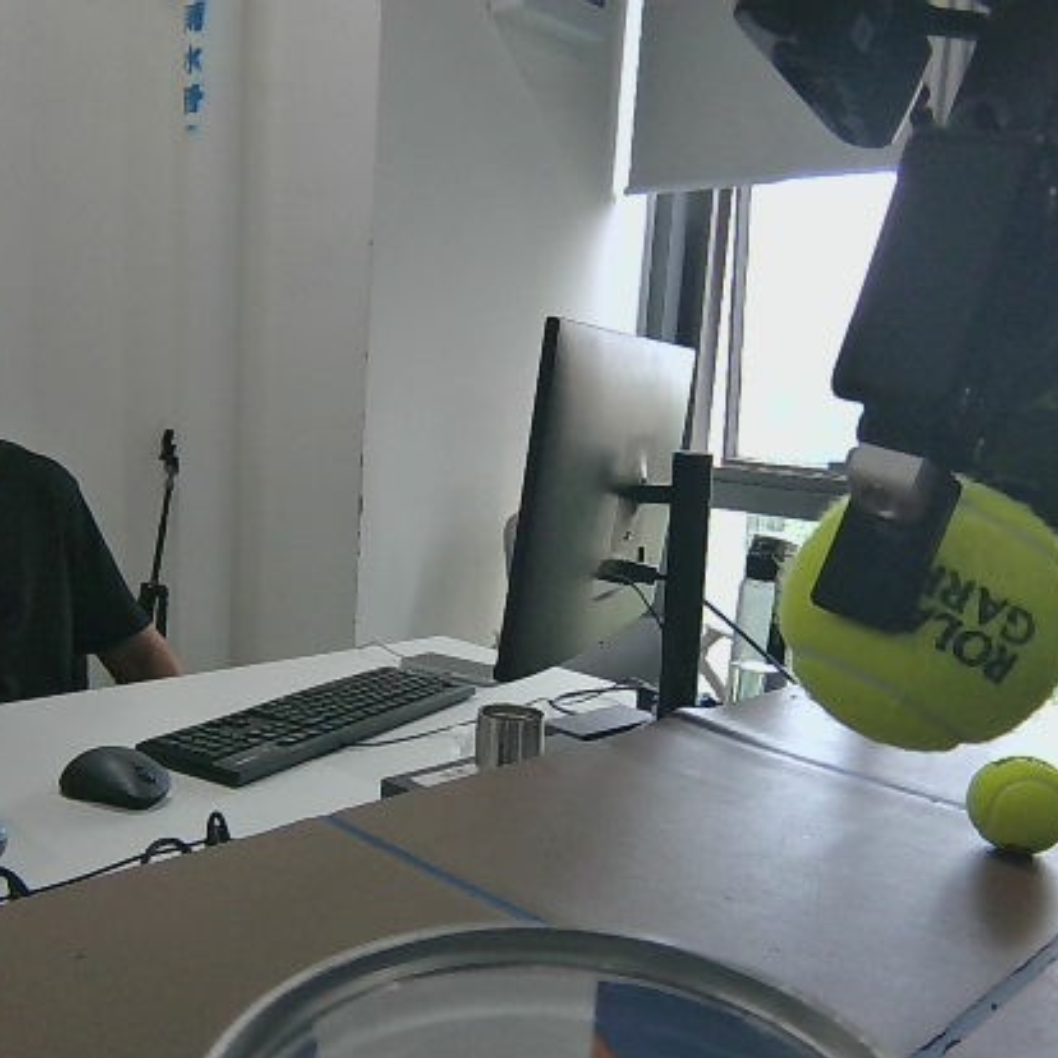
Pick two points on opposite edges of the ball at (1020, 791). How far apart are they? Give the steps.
Real size ≈ 6.2 cm
Opposite edges: (1020, 757), (1020, 852)
Size in the image = 852 - 757 = 95 px
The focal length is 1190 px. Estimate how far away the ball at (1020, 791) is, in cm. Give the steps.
Distance = focal length * real size / size in the image = 1190 * 6.2 / 95 = 77.7 cm
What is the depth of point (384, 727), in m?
1.32
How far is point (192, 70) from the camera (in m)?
2.36
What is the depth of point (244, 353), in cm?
254.2
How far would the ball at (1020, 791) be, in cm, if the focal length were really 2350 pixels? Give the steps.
Distance = focal length * real size / size in the image = 2350 * 6.2 / 95 = 153.4 cm
